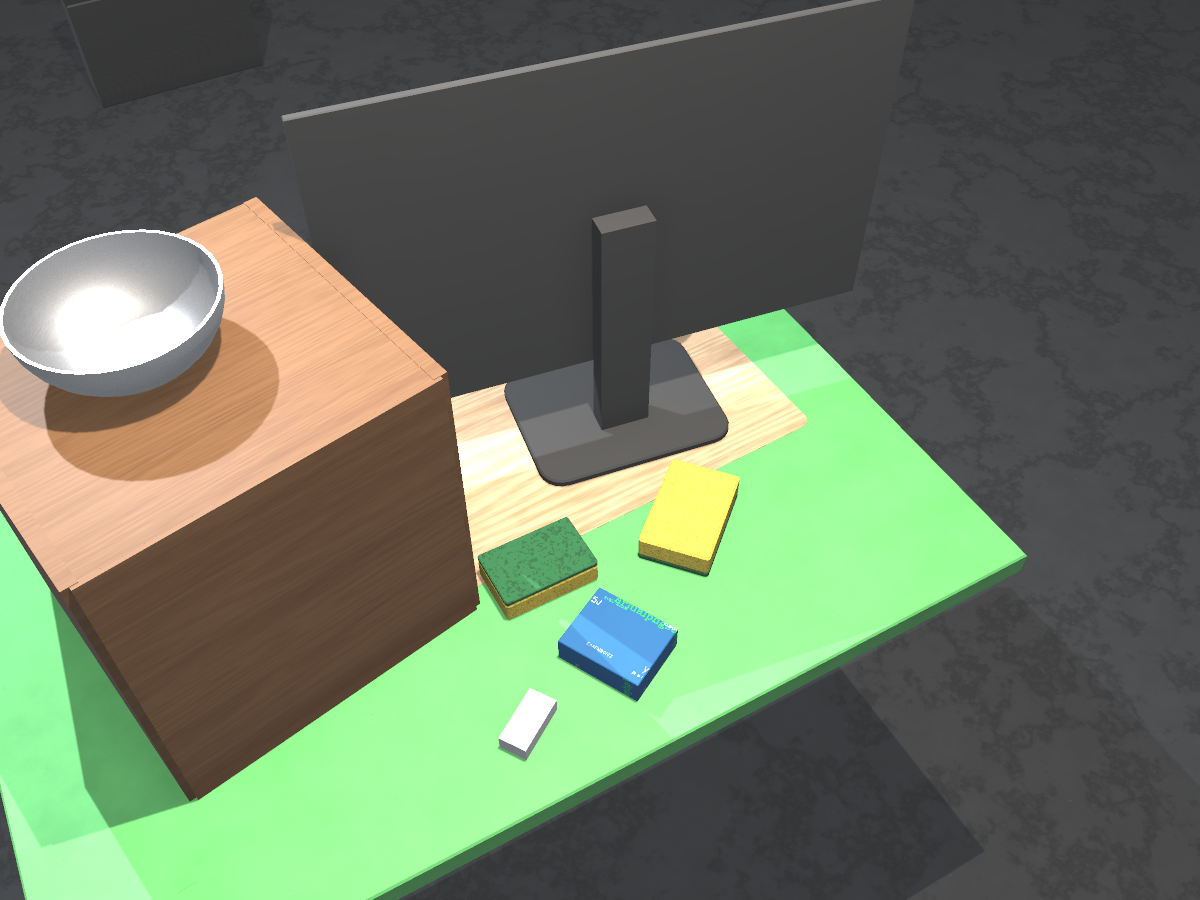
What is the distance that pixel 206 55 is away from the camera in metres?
3.367

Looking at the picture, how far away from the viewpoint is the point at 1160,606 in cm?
220.6

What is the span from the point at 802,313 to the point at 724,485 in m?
1.632

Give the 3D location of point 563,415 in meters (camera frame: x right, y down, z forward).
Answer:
(-0.040, -0.038, 1.289)

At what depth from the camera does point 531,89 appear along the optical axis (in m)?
0.966

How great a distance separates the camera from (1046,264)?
2.865 meters

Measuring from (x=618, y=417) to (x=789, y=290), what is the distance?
23.1 cm

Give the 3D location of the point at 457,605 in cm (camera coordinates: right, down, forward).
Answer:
(-13.5, 14.8, 110.4)

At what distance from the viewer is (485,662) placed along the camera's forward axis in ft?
3.593

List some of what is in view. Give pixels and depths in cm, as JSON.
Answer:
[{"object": "box", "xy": [618, 643], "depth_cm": 107.4}, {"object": "sponge", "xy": [538, 567], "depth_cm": 112.9}]

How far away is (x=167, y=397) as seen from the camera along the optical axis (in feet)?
2.887

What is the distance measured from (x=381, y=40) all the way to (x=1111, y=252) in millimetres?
2195

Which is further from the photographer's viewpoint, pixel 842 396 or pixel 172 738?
pixel 842 396

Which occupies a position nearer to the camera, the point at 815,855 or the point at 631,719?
the point at 631,719

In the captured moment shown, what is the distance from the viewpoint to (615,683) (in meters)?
1.068

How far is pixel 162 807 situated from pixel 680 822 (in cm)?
110.3

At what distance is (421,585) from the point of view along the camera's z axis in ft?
3.420

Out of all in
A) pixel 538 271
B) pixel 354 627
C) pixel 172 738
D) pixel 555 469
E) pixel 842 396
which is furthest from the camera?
pixel 842 396
